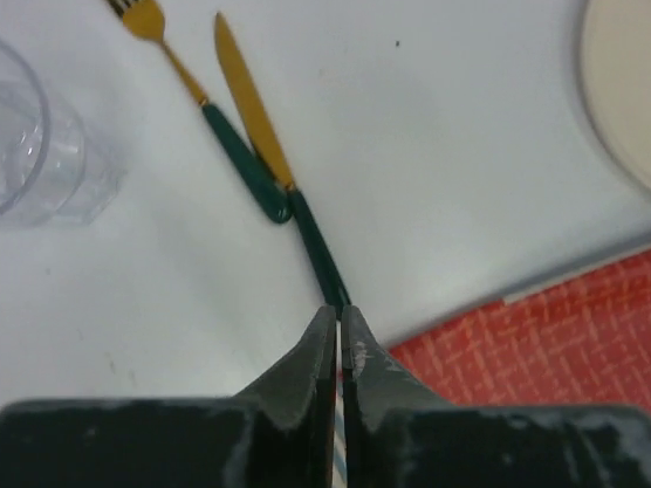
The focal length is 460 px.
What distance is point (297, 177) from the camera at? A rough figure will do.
Point (297, 177) has a depth from the camera of 27cm.
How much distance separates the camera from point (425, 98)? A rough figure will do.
Seen from the camera, point (425, 98) lies at a depth of 28cm.
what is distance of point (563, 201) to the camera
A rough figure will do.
Point (563, 201) is at a depth of 27cm.
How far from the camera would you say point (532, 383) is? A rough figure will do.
Relative to the camera, point (532, 383) sits at a depth of 26cm.
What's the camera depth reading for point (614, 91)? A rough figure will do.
Looking through the camera, point (614, 91) is about 27cm away.
